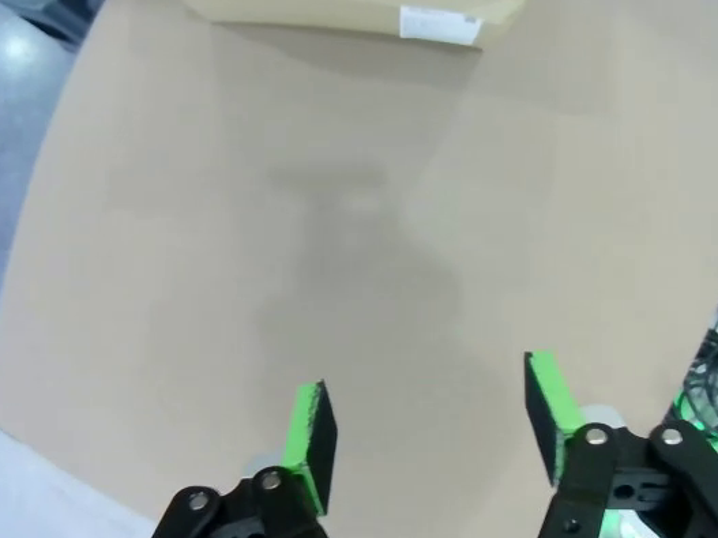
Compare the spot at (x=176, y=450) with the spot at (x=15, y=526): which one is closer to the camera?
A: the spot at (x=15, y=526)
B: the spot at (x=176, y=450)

B

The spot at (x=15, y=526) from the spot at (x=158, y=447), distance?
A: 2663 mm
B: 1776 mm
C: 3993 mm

B

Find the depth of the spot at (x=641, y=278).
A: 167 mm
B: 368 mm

B

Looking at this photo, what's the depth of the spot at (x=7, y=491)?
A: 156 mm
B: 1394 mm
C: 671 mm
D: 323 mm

B

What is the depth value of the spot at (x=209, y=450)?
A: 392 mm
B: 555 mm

A

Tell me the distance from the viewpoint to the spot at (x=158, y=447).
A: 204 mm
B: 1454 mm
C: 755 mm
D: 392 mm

D

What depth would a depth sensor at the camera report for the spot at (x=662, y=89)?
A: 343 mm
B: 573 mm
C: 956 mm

A

